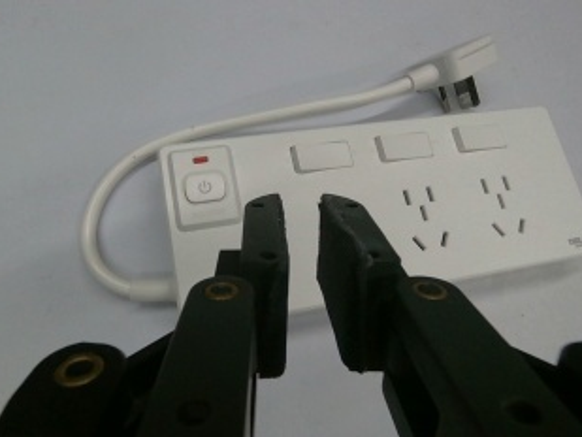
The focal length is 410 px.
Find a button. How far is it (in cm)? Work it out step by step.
Pixel: (324, 155)
Opposite edges: (294, 159), (350, 153)
Size in pixels = √((350 - 294)² + (159 - 153)²) = 56 px
Real size ≈ 2.9 cm
Depth = focal length · real size / size in pixels = 410 · 2.9 / 56 = 21.2 cm
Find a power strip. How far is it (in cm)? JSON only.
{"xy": [460, 179], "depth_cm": 20.5}
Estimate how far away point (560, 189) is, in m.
0.212
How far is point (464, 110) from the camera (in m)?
0.245
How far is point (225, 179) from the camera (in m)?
0.187
